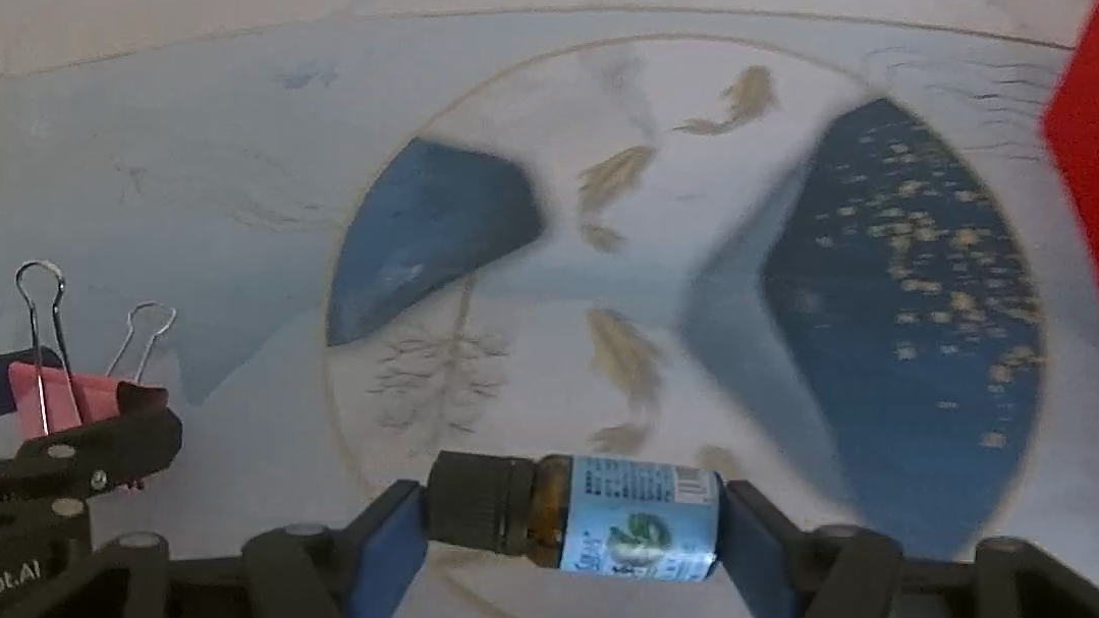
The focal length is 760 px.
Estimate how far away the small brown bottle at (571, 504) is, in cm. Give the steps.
True size ≈ 2.1 cm
Edge pixels: (566, 569), (576, 456)
Size in the image = √((576 - 566)² + (569 - 456)²) = 113 px
Distance from the camera = focal length · true size / size in the image = 760 · 2.1 / 113 = 14.1 cm
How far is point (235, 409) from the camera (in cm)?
23.0
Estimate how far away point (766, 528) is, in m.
0.110
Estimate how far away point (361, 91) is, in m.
0.306
